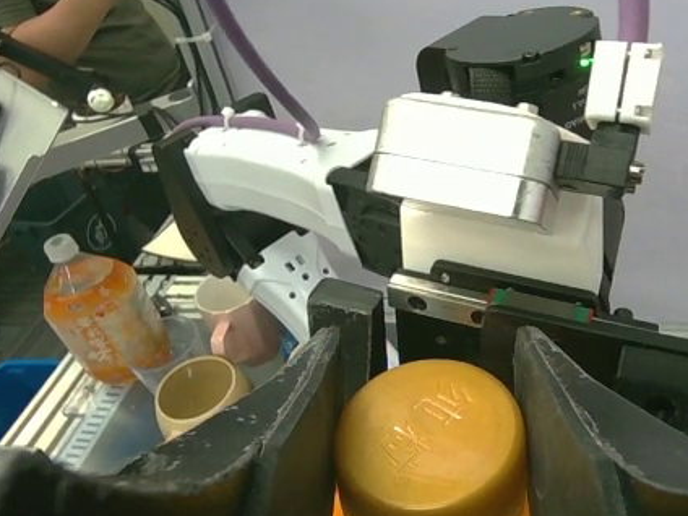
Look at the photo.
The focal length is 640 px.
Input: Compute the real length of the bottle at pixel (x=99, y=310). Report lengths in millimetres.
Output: 170
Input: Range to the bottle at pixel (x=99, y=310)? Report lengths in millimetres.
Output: 715
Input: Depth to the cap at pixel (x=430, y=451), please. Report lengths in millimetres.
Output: 117
